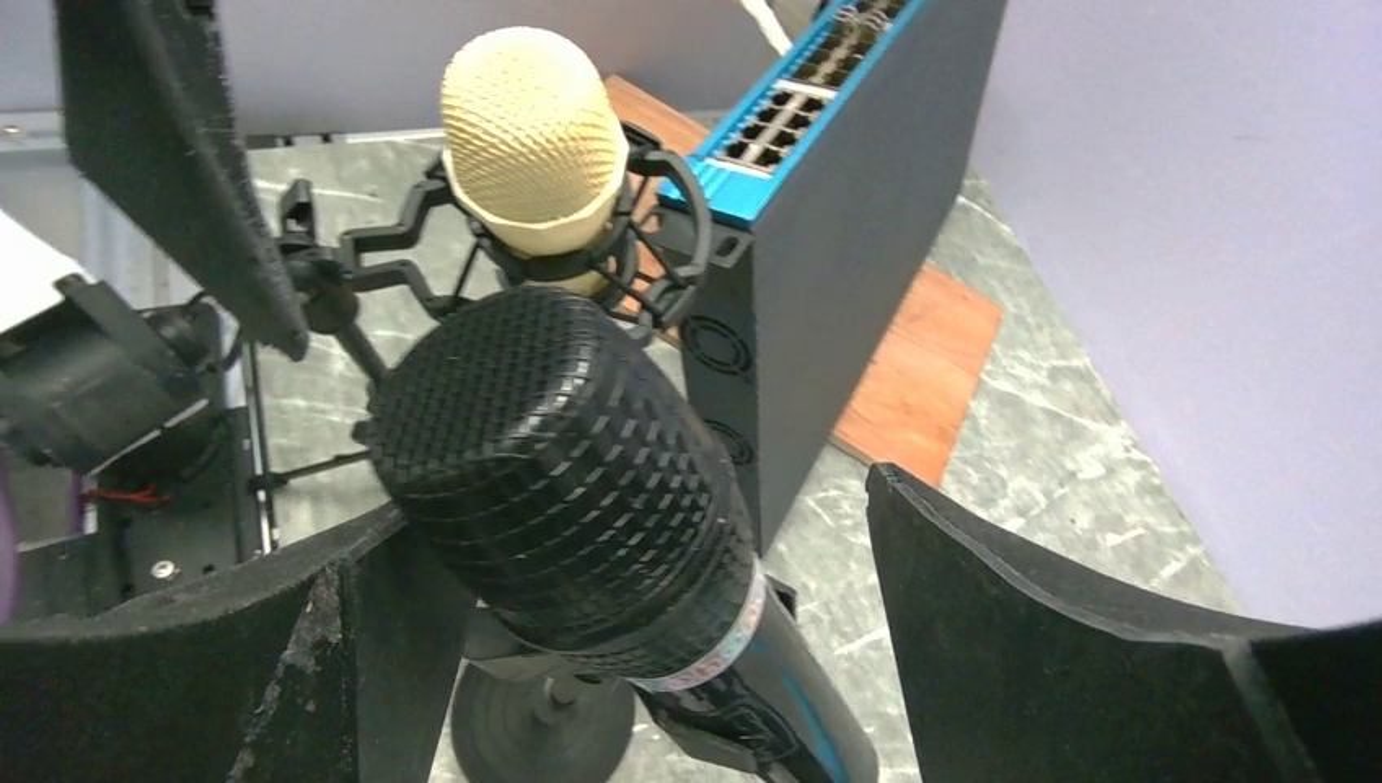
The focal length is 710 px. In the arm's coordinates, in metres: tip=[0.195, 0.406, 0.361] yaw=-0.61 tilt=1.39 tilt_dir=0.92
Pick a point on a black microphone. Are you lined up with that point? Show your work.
Black microphone: at (554, 465)
Spot straight below the gripper: (566, 681)
Offset right in the picture ≈ -0.025 m
Offset up in the picture ≈ -0.024 m (as if seen from straight overhead; perspective puts the point's pixel above the landing spot)
Picture right, in the arm's axes = (cos(yaw), sin(yaw)) = (cos(-0.61), sin(-0.61)) = (0.820, -0.573)
Picture up, in the arm's axes = (-sin(yaw), cos(yaw)) = (0.573, 0.820)
Move = offset right × picture right + offset up × picture up = -0.025 × (0.820, -0.573) + (-0.024) × (0.573, 0.820) = (-0.034, -0.005) m
Target = tip + move = (0.195, 0.406) + (-0.034, -0.005) = (0.161, 0.401) m
Distance to move = √((-0.034)² + (-0.005)²) = 0.034 m
Lined up (within 0.02 m)? 0.034 ≥ 0.02, so no
